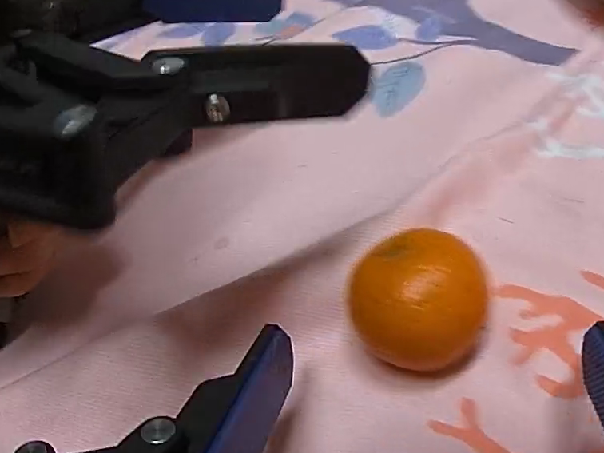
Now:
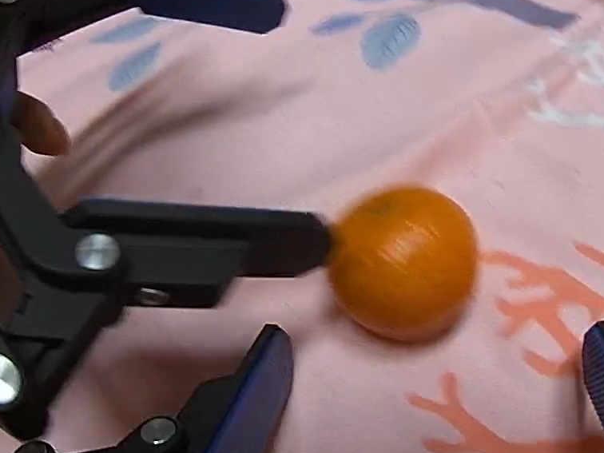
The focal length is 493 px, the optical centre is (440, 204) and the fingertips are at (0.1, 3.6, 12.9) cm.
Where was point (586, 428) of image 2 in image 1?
[598, 445]
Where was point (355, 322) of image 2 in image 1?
[377, 357]
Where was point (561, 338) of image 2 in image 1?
[571, 361]
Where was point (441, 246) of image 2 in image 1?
[454, 282]
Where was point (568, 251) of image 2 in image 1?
[576, 280]
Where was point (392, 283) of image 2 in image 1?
[408, 319]
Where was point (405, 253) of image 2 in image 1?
[419, 291]
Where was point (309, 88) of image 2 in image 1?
[321, 138]
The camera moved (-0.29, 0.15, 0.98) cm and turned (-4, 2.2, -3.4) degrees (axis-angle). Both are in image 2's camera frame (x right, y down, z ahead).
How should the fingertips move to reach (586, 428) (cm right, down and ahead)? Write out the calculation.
Same point in image 1: (598, 445)
Lens distortion: too large to triangulate
Estimated depth ≈ 11.5 cm
Right of the camera ≈ 3.8 cm
Down from the camera ≈ 5.8 cm
From the fingertips = (right, down, depth) − fingertips = (3.8, 5.8, 11.5) − (0.1, 3.6, 12.9) = (3.7, 2.2, -1.4) cm
If I closed now, would that point be between the fingertips? maybe
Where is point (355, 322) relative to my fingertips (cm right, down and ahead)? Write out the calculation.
Same point in image 1: (377, 357)
Lens distortion: small
With the camera's turn undone = (377, 357) rotated by (4, -2.2, 3.4) degrees = (351, 316)
Disparity in y = 316 − 322 = -6 px, too small to triangulate
Estimated depth ≈ 12.4 cm
Right of the camera = (x − centre x) × depth ÷ focal length = (355 − 440) × 12.4 ÷ 493 = -2.1 cm
Down from the camera = (y − centre y) × depth ÷ focal length = (322 − 204) × 12.4 ÷ 493 = 3.0 cm
From the fingertips = (right, down, depth) − fingertips = (-2.1, 3.0, 12.4) − (0.1, 3.6, 12.9) = (-2.2, -0.6, -0.5) cm
If I closed now, would that point be between the fingertips? maybe
